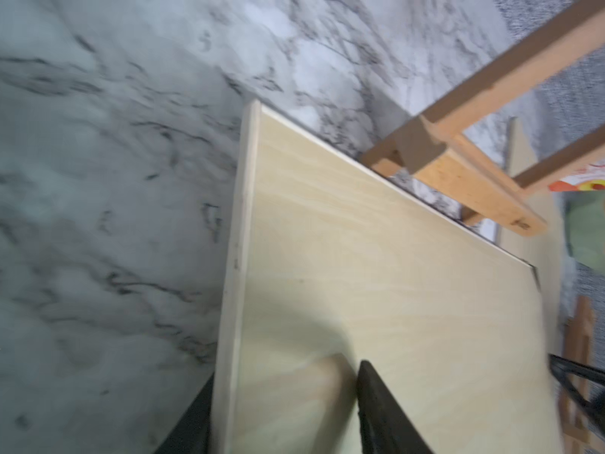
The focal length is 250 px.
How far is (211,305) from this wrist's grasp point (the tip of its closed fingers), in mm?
40

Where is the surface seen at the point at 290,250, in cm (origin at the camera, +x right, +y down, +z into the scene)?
(-0.4, 0.7, 7.7)

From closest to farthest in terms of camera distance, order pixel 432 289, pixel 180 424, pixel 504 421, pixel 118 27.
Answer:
pixel 180 424, pixel 118 27, pixel 432 289, pixel 504 421

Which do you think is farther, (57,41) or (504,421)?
(504,421)

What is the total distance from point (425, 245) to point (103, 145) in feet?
0.490

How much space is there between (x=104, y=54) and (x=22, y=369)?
9.5cm

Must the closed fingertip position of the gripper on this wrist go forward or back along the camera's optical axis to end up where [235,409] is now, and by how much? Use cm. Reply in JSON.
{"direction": "back", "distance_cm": 3.5}

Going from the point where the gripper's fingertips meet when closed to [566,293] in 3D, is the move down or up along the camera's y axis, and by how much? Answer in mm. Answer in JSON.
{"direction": "down", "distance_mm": 68}

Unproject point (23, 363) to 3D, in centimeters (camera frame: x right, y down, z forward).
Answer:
(-8.1, 3.7, 6.8)

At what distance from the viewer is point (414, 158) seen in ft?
0.405

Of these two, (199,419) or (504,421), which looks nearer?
(199,419)

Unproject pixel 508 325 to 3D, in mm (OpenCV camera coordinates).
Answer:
(173, 78, 222)

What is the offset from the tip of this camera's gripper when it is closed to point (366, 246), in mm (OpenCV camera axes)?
(31, -45, 10)

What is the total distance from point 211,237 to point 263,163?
0.044 m

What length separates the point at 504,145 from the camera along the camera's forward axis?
343 millimetres

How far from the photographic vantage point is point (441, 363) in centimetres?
13.1

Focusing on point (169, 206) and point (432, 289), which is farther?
point (432, 289)

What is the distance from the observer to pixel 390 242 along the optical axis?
0.385ft

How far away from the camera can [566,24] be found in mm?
102

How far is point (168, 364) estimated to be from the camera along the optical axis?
0.092m

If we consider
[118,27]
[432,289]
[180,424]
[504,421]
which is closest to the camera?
[180,424]

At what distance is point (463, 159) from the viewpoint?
123 mm

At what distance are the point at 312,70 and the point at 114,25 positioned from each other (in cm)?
9.1

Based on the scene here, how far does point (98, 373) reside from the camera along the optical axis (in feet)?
0.258

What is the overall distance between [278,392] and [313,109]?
0.415ft

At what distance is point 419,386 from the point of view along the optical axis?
114mm

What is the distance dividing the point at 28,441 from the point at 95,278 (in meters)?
0.045
